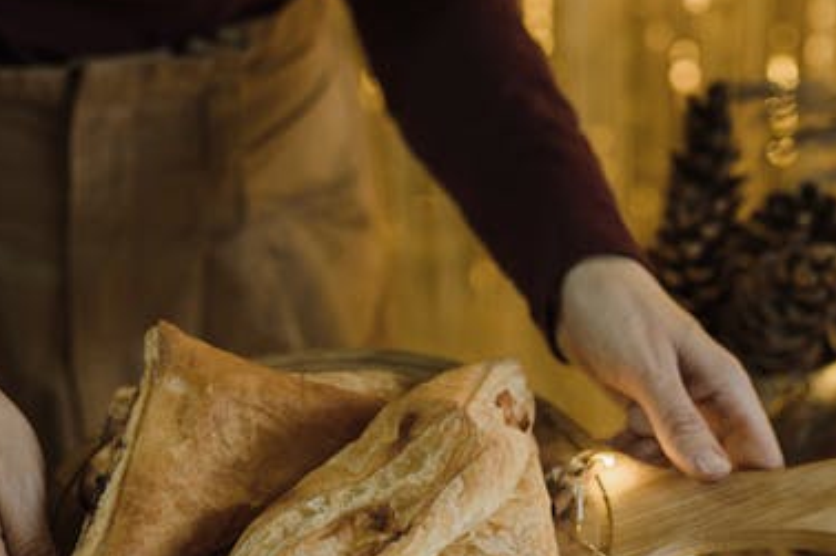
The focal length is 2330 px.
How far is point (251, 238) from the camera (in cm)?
135.8
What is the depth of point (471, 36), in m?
1.200
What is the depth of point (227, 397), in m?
0.999
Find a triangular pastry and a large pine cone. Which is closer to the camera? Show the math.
Triangular pastry: pixel (409, 521), depth ≈ 95.4 cm
Large pine cone: pixel (699, 207), depth ≈ 133.5 cm
Compare the depths: 95.4 < 133.5
Closer: triangular pastry
